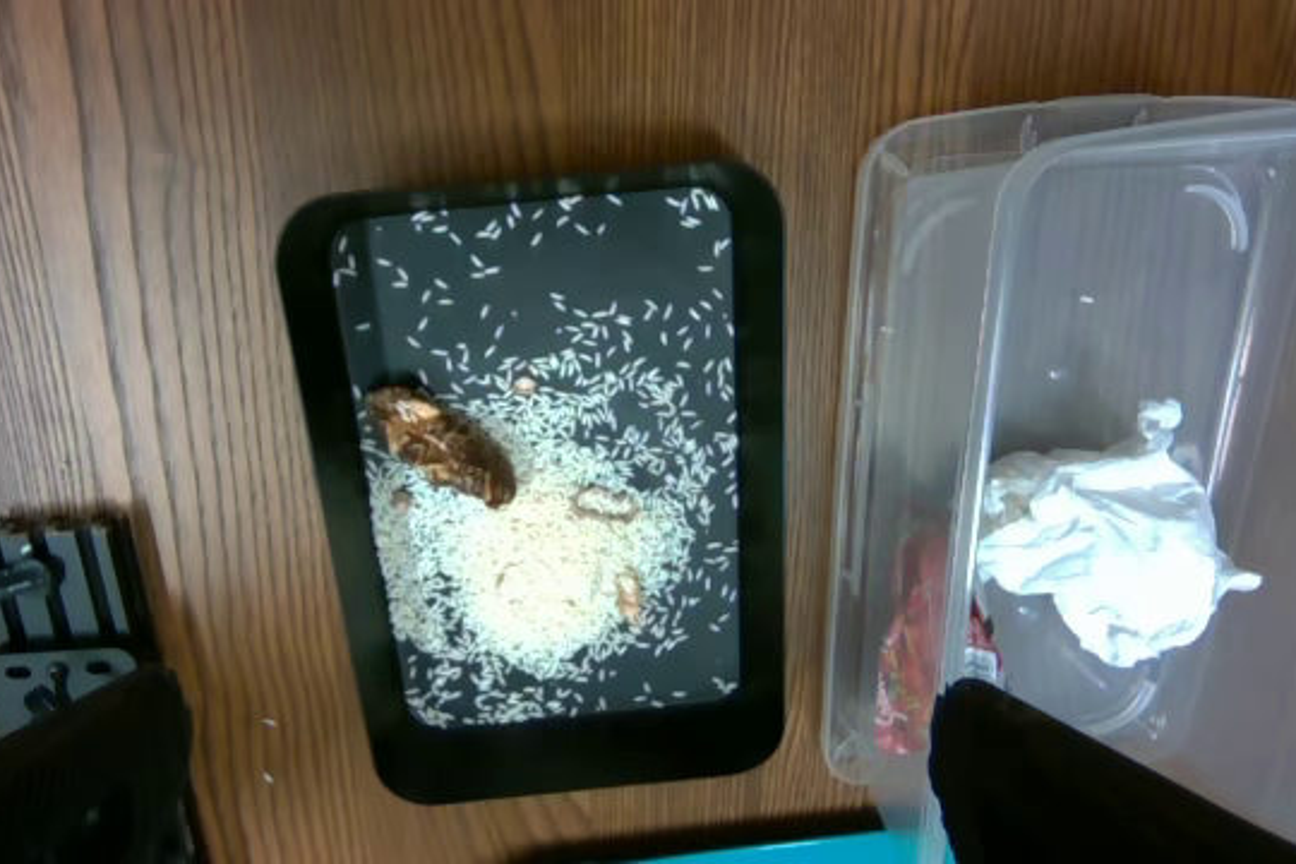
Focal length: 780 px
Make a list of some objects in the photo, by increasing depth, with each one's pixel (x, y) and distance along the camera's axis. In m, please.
1. crumpled white tissue: [1122, 541], 0.309 m
2. black tray: [538, 226], 0.319 m
3. brown dried food piece: [450, 450], 0.335 m
4. red plastic packet: [910, 651], 0.348 m
5. brown dried food piece: [598, 502], 0.356 m
6. brown dried food piece: [630, 582], 0.369 m

